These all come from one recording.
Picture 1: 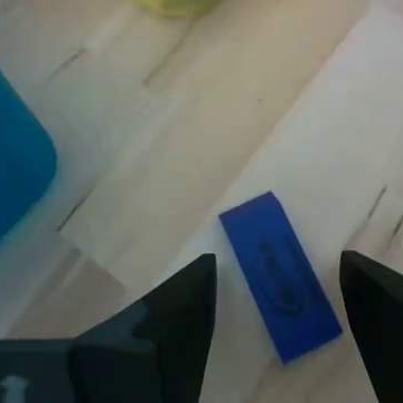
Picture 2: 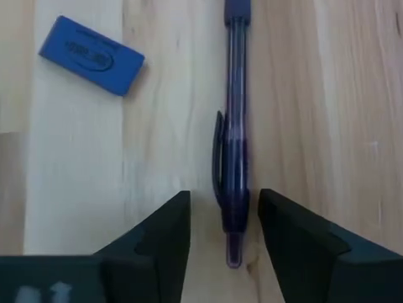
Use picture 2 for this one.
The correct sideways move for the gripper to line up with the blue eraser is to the left.
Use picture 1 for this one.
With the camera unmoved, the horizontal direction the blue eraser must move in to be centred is left.
